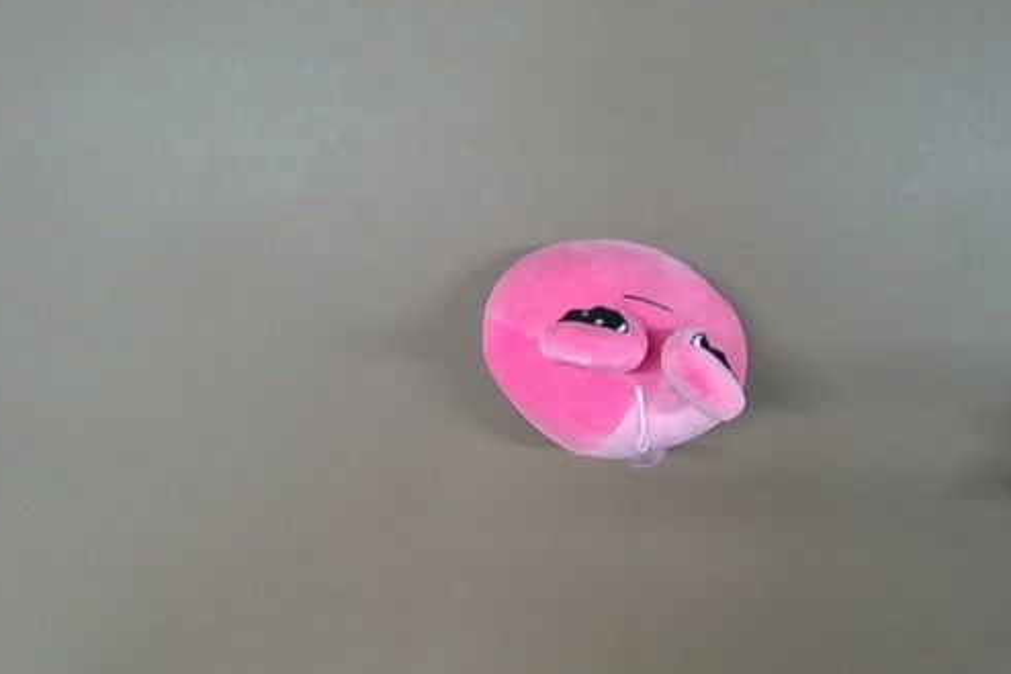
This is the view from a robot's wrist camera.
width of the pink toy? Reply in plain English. About 18.5cm across.
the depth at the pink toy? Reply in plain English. Roughly 44.8cm from the viewpoint.
